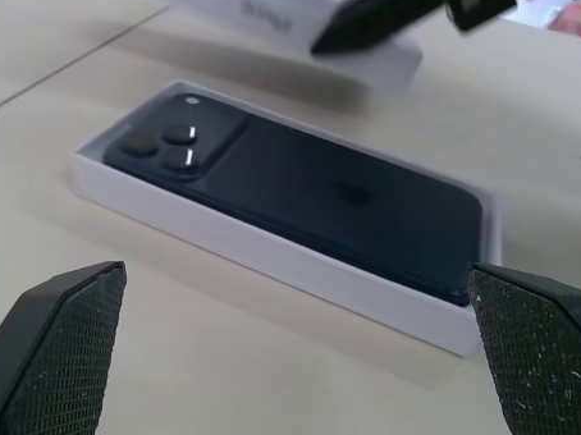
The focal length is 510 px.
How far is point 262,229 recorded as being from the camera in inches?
7.30

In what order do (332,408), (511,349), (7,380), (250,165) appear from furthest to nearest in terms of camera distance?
(250,165) → (332,408) → (511,349) → (7,380)

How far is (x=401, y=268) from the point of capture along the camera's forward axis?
186 millimetres

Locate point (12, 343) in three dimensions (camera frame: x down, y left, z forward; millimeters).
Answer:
(17, 37, 63)

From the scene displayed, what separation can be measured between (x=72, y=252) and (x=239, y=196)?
6.6cm

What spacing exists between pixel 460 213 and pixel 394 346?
7.4 cm

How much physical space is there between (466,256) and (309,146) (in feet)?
0.28

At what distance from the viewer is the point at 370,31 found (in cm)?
25.7

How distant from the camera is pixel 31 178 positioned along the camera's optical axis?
204 mm

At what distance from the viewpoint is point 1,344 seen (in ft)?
0.21

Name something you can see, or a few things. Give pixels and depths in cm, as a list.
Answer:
- lid (264, 3): 26.1 cm
- white box (264, 259): 19.0 cm

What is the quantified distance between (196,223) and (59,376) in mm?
127

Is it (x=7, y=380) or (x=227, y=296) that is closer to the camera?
(x=7, y=380)

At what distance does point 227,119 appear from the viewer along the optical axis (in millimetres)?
240

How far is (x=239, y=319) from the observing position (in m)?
0.17

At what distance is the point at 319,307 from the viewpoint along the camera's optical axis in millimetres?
188

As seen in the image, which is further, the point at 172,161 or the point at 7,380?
the point at 172,161

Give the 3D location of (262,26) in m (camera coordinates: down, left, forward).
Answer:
(-0.101, 0.015, 0.269)
